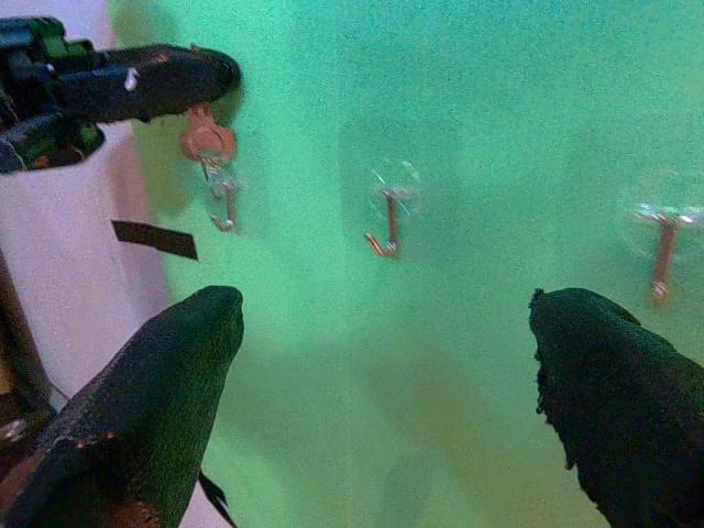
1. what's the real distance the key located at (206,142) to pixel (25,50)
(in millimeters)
~79 mm
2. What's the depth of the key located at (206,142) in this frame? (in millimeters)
~228 mm
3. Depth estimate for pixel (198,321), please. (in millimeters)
~82 mm
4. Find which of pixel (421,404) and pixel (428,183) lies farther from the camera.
pixel (421,404)
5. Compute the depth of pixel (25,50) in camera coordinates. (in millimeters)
~186 mm
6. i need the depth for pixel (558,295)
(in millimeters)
~94 mm
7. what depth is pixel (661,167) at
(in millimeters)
~120 mm
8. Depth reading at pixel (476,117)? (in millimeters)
~147 mm
